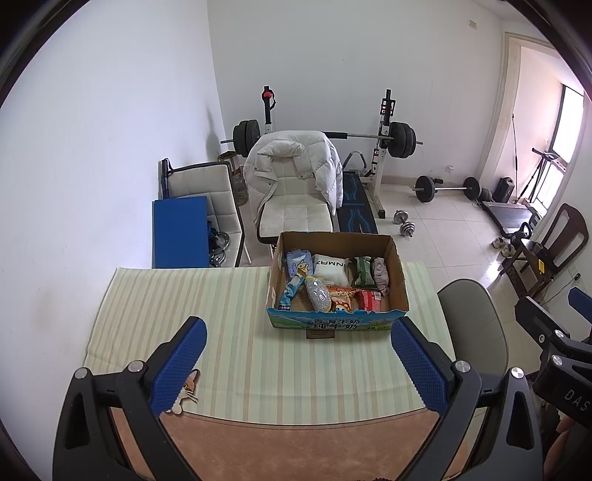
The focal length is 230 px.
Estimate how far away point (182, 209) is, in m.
1.03
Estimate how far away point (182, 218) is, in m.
1.03
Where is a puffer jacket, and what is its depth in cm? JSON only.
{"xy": [320, 158], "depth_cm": 127.7}
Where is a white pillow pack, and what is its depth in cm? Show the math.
Position in the image: (331, 267)
Edge pixels: (314, 269), (346, 272)
Apparent size = √((346 − 314)² + (272 − 269)²) = 32 px
True size ≈ 8.8 cm
Distance = focal length × true size ÷ apparent size = 230 × 8.8 ÷ 32 = 63.3 cm
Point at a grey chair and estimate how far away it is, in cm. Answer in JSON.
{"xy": [470, 326], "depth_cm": 47.3}
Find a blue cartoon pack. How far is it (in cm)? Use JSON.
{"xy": [297, 261], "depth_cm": 66.9}
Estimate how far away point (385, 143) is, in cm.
164.7
